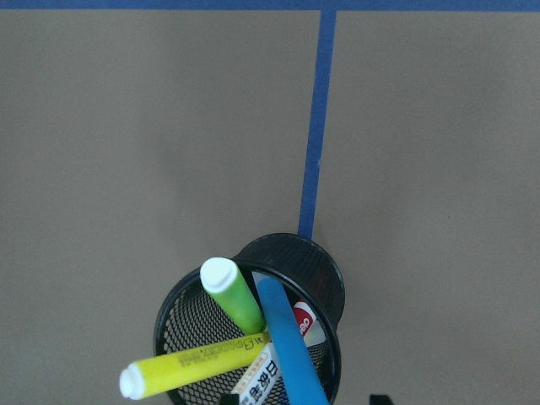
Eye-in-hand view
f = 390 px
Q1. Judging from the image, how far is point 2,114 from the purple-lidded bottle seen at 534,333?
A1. I can't spot any purple-lidded bottle.

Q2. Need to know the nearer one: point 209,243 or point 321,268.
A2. It looks like point 321,268 is nearer.

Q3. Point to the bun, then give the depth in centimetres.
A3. I can't spot any bun.

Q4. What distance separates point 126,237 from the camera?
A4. About 29.6 centimeters from the camera.

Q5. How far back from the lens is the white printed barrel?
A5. Depth: 18.9 centimeters.

